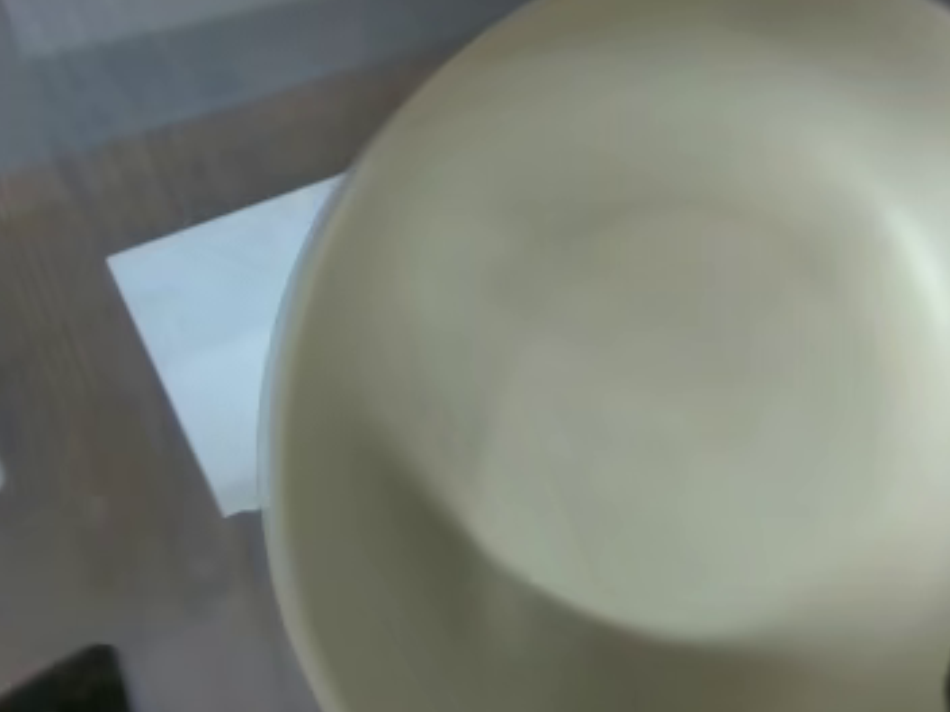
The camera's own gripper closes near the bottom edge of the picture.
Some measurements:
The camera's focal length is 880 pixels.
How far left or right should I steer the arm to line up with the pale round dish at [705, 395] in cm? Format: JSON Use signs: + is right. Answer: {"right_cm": 4.9}
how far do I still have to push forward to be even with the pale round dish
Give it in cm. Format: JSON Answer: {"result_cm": 14.2}
